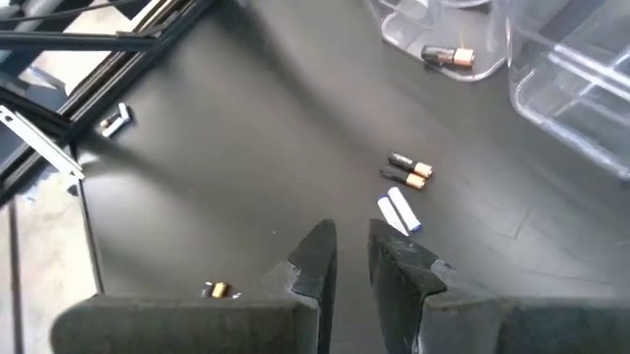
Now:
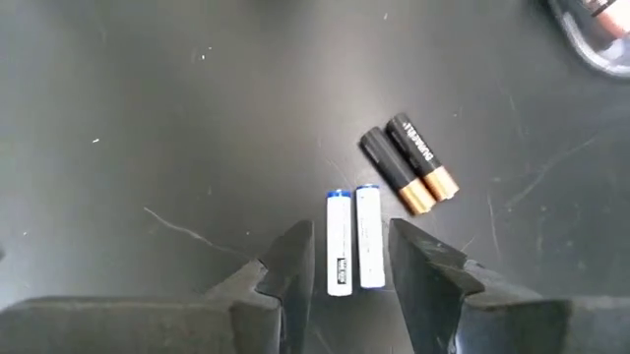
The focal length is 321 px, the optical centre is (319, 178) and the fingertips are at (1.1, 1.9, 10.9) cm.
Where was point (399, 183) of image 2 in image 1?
[404, 179]
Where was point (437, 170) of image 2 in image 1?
[417, 165]
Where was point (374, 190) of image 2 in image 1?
[395, 188]
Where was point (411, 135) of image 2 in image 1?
[399, 157]
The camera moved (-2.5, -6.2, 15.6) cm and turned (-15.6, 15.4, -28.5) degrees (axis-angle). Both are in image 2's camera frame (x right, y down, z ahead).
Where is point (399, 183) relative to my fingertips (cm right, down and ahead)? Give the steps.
In image 1: (404, 179)
Lens distortion: small
With the camera's turn undone = (404, 179) rotated by (15.6, -15.4, 28.5) degrees = (331, 114)
Parallax in y = 114 - 183 = -69 px
Pixels from centre = 114 - 178 = -64 px
Depth = (focal length × move down - pixels from centre × move ahead) / parallax = (321 × (-6.2) - (-64) × 15.6) / (-69) = (-1990.2 - (-998.4)) / (-69) = -991.8 / (-69) = 14.4 cm
Right of the camera = (x - centre x) × depth / focal length = (399 - 319) × 14.4 / 321 = 3.6 cm
Down from the camera = (y - centre y) × depth / focal length = (183 - 178) × 14.4 / 321 = 0.2 cm
From the fingertips = (right, down, depth) - fingertips = (3.6, 0.2, 14.4) - (1.1, 1.9, 10.9) = (2.5, -1.7, 3.5) cm
Between the fingers? no
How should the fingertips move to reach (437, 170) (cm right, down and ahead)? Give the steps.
In image 1: (417, 165)
Lens distortion: small
With the camera's turn undone = (417, 165) rotated by (15.6, -15.4, 28.5) degrees = (348, 108)
Parallax in x = 348 - 437 = -89 px
Pixels from centre = 348 - 319 = 29 px
Depth = (focal length × move right - pixels from centre × move ahead) / parallax = (321 × (-2.5) - 29 × 15.6) / (-89) = (-802.5 - 452.4) / (-89) = -1254.9 / (-89) = 14.1 cm
Right of the camera = (x - centre x) × depth / focal length = (437 - 319) × 14.1 / 321 = 5.2 cm
Down from the camera = (y - centre y) × depth / focal length = (170 - 178) × 14.1 / 321 = -0.4 cm
From the fingertips = (right, down, depth) - fingertips = (5.2, -0.4, 14.1) - (1.1, 1.9, 10.9) = (4.1, -2.3, 3.2) cm
Between the fingers? no
